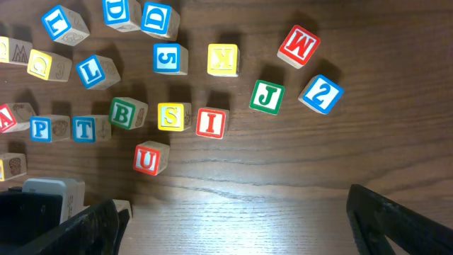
**Question:** Suppose this picture is shown in an ordinary, unmirrored preview. Does the red-framed cube @ (213, 116) appear on the left or right side of the yellow block @ (39, 62)?
**Answer:** Right

**Question:** Drawing a vertical line through the blue block @ (55, 22), how many of the red-framed cube @ (213, 116) and the blue block @ (55, 22) lie strictly to its right in the picture: one or none?
**Answer:** One

**Question:** A horizontal line sweeps up the photo from the bottom edge. Which of the yellow block @ (39, 62) or the blue block @ (55, 22) does it touch first?
**Answer:** The yellow block

**Question:** If the image is revealed gradually from the bottom up, which of the red-framed cube @ (213, 116) or the yellow block @ (39, 62) appears last?
**Answer:** The yellow block

**Question:** When listing objects in order starting from the image's left edge, does the blue block @ (55, 22) come before or after the gripper?
**Answer:** Before

**Question:** If you slide a card upward over the picture from the bottom, which of the red-framed cube @ (213, 116) or the blue block @ (55, 22) disappears sooner?
**Answer:** The red-framed cube

